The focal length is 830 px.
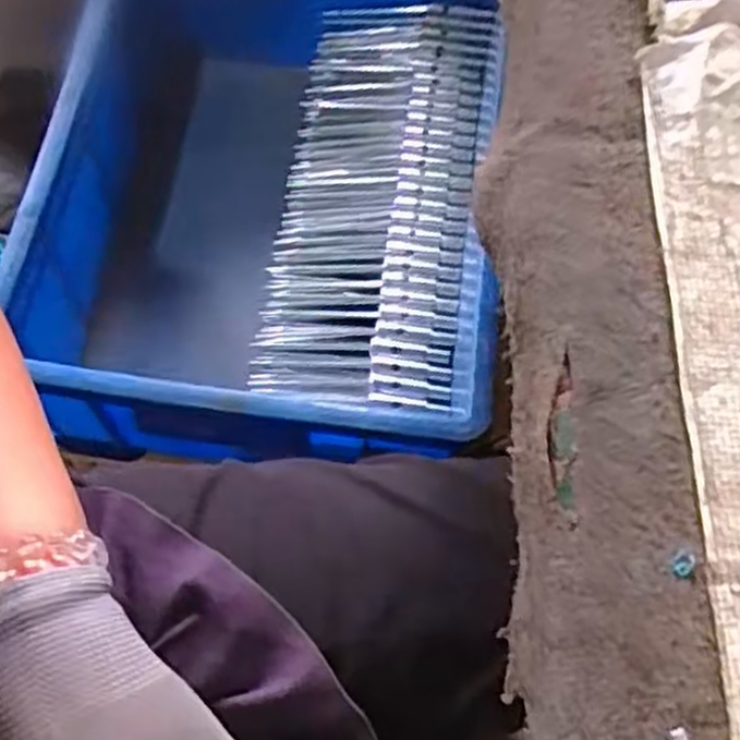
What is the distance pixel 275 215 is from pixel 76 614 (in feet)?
1.365

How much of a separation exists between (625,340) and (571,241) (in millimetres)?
42

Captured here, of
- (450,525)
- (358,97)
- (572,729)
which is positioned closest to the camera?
(572,729)

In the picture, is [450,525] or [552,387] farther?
[450,525]

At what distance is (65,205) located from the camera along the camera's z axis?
55.6cm

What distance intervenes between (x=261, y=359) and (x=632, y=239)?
0.315 meters

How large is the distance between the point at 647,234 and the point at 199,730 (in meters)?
0.229

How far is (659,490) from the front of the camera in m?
0.263

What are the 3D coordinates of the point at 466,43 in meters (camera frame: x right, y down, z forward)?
(0.071, -0.247, 0.652)

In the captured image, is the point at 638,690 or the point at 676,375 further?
the point at 676,375

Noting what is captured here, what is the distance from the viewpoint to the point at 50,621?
25.2cm

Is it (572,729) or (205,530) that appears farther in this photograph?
(205,530)

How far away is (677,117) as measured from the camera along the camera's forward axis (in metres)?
0.326

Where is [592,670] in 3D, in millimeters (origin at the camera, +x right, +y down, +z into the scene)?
(63, 86, 237)

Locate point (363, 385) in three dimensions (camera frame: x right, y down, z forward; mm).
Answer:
(-5, 11, 532)

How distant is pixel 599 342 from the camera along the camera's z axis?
283mm

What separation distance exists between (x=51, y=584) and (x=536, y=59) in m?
0.275

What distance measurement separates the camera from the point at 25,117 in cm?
85.2

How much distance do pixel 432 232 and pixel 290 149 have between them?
0.454ft

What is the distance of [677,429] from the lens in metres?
0.272

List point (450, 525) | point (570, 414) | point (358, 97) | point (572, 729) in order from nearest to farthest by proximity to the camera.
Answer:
point (572, 729) < point (570, 414) < point (450, 525) < point (358, 97)

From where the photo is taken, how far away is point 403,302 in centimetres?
55.4

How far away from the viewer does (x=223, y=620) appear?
344mm
